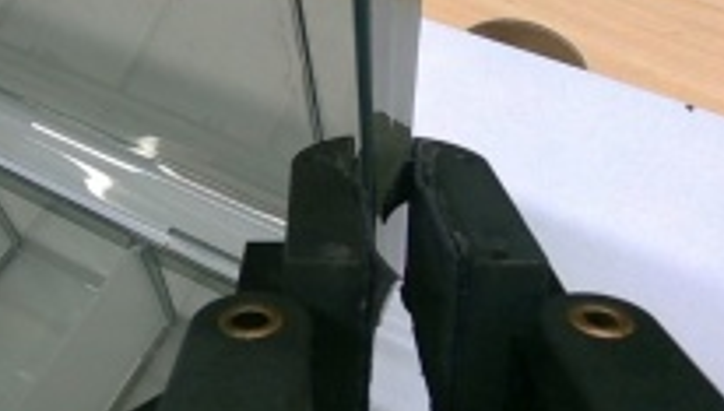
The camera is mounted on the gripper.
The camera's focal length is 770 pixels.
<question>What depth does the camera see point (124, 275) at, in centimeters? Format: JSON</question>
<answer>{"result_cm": 15.5}</answer>
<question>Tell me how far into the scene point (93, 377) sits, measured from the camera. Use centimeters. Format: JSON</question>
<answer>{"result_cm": 16.3}</answer>
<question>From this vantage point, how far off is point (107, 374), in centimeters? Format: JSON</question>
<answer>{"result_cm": 16.9}</answer>
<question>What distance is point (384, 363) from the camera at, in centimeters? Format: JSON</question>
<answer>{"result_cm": 19.2}</answer>
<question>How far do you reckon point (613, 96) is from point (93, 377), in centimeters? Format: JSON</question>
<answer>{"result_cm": 17.0}</answer>
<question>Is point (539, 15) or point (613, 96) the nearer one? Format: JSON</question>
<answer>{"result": "point (613, 96)"}</answer>
